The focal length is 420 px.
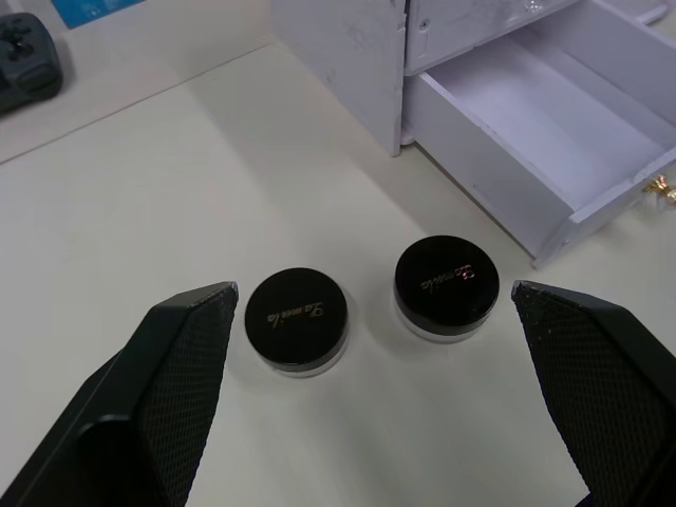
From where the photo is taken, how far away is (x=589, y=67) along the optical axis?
288mm

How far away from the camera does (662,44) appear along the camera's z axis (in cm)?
24.2

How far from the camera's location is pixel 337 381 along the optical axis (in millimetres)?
212

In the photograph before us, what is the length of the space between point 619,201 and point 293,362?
0.574ft

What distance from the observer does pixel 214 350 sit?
3.41 inches

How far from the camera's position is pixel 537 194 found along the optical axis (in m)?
0.20

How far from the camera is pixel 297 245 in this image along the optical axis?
25.7 cm

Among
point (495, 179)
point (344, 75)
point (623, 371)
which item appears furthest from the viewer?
point (344, 75)

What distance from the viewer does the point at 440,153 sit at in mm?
255

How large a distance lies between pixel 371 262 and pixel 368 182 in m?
0.06

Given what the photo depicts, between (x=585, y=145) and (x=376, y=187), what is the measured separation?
13.8 cm

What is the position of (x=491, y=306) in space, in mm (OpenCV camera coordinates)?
(75, 27, 200)

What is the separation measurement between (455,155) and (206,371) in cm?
20.5

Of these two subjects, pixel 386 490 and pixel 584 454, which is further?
pixel 386 490

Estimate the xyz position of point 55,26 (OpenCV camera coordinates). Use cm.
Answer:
(-27.7, -22.2, 41.1)

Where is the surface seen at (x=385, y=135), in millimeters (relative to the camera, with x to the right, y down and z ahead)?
(32, -76, 276)

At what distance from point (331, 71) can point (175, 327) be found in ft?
0.89

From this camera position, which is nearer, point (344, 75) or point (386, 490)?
point (386, 490)

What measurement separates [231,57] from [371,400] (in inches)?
12.07

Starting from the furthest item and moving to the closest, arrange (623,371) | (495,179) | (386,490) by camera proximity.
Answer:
(495,179) > (386,490) > (623,371)

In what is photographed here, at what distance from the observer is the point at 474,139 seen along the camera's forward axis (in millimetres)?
223

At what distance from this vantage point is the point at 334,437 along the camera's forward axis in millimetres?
197

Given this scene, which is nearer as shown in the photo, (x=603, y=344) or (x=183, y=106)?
(x=603, y=344)
